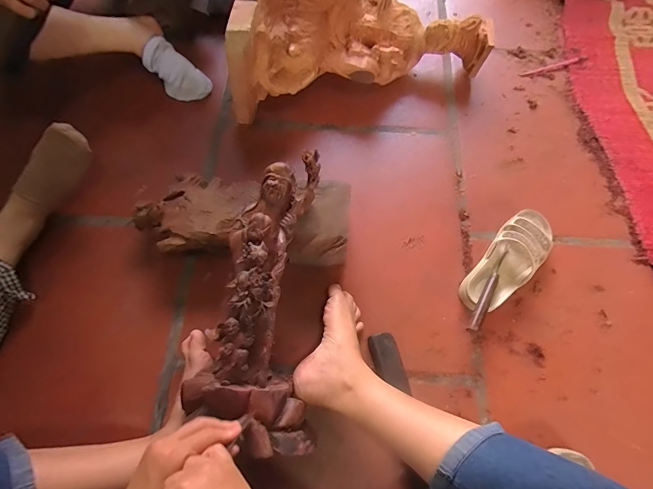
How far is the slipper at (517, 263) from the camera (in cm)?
65.7
